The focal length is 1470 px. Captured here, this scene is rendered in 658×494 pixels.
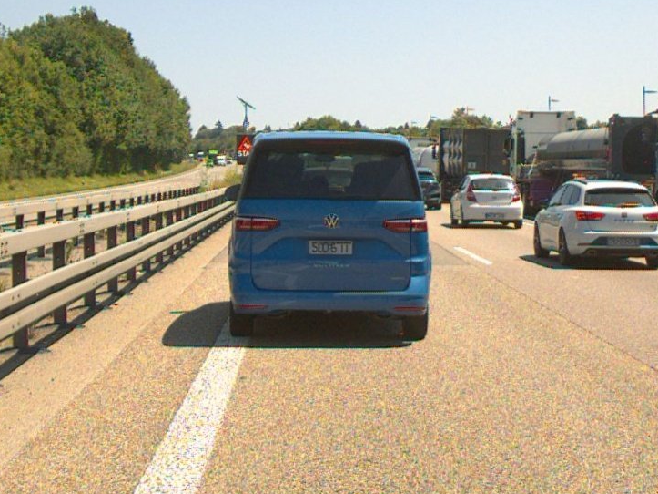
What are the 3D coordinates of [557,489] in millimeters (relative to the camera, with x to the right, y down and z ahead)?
(1117, 1129, 7249)

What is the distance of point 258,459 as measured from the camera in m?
7.99

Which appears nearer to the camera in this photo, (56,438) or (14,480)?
(14,480)

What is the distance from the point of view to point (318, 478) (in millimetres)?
7581

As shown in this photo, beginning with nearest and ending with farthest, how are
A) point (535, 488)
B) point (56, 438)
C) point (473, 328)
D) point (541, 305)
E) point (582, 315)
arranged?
point (535, 488)
point (56, 438)
point (473, 328)
point (582, 315)
point (541, 305)

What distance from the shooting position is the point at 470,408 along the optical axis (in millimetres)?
9655

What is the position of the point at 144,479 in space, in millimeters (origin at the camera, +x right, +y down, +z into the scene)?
(-924, 1109, 7428)

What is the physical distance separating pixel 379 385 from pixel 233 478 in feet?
11.0

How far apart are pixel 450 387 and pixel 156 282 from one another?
34.7ft

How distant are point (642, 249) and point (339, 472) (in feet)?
56.4

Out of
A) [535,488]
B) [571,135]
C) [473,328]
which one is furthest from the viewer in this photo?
[571,135]

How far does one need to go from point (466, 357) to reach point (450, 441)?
3.93 metres

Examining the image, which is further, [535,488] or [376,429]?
[376,429]

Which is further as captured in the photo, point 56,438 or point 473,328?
point 473,328

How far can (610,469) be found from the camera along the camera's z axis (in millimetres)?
7807

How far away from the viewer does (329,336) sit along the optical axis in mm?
13871

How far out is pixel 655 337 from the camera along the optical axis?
14.1 metres

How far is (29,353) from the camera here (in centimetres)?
1251

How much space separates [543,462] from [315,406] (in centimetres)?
219

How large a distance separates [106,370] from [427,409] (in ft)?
9.55

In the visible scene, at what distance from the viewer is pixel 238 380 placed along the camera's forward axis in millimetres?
11081

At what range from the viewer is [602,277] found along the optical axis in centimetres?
2193

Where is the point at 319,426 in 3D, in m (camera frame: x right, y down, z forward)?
(-0.05, 1.04, 9.08)
